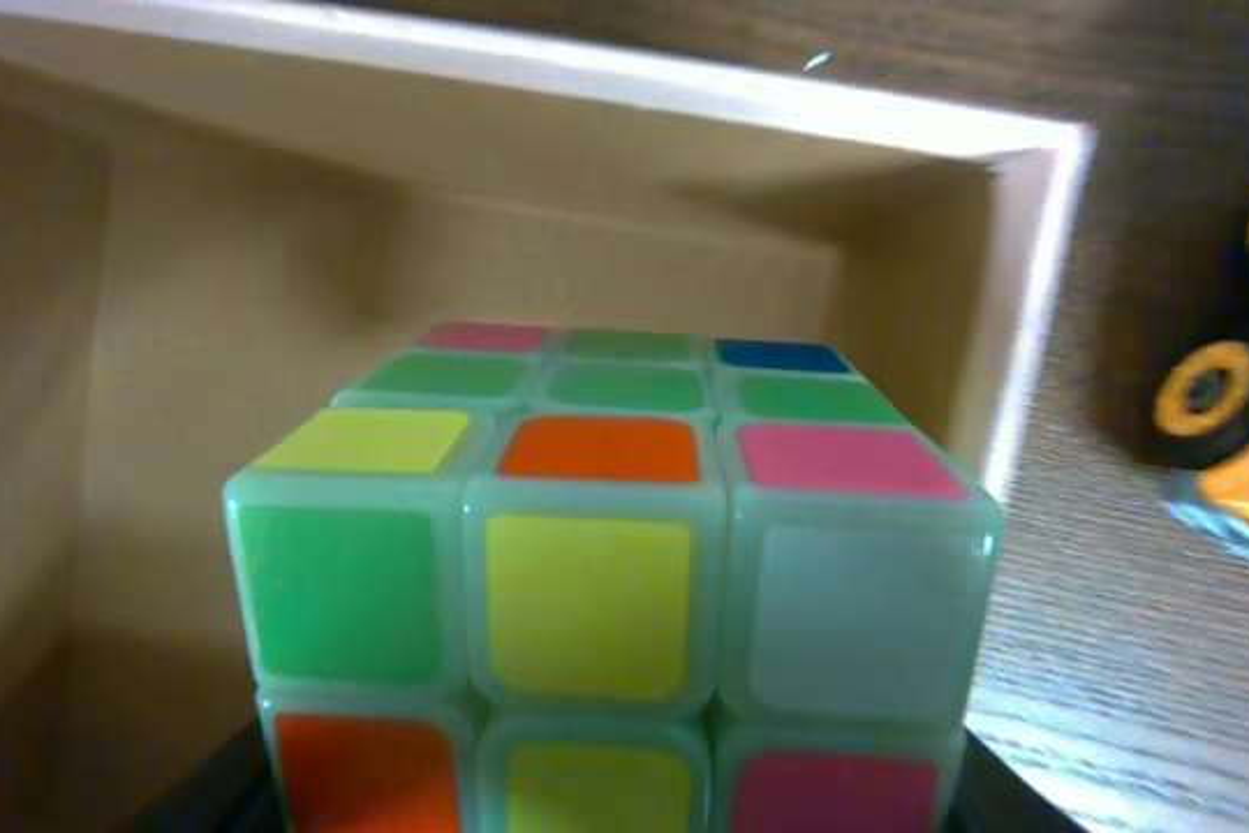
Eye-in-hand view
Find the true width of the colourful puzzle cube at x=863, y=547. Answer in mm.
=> 18 millimeters
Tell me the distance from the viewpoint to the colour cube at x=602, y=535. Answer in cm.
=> 5.3 centimeters
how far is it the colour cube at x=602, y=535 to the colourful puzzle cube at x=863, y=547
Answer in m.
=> 0.018 meters
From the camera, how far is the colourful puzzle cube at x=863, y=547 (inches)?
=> 2.1 inches
